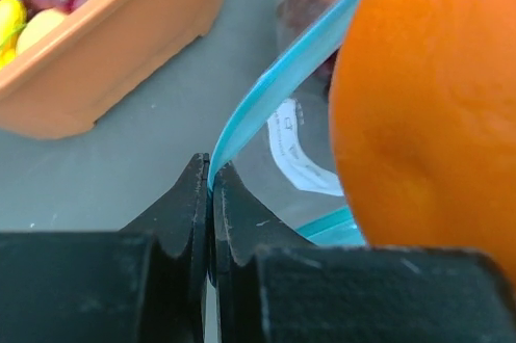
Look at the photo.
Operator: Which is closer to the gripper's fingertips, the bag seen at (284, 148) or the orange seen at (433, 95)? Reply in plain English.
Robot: Measured against the bag and the orange seen at (433, 95), the gripper tips sit closer to the orange.
